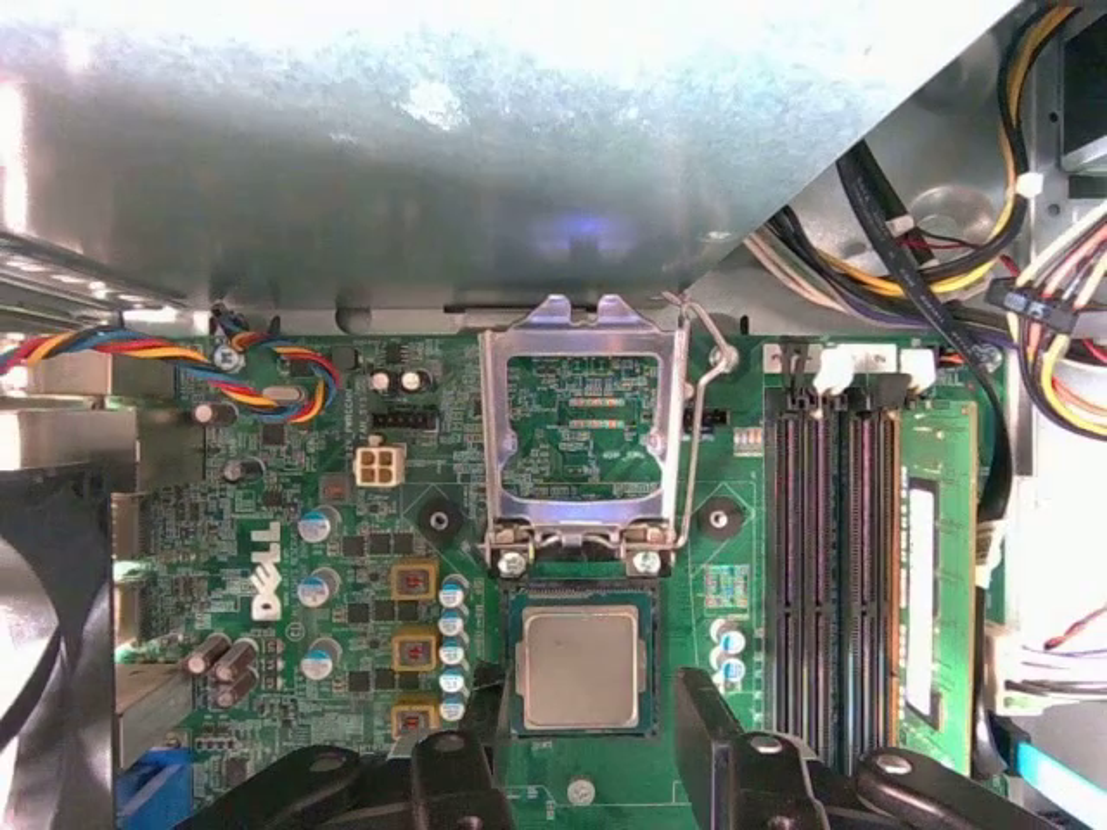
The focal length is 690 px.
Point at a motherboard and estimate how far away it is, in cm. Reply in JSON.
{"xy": [339, 600], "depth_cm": 18.4}
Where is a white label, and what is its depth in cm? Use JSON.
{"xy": [921, 500], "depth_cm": 16.7}
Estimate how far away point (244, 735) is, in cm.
18.3
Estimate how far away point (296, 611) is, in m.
0.18
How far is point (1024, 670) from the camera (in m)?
0.16
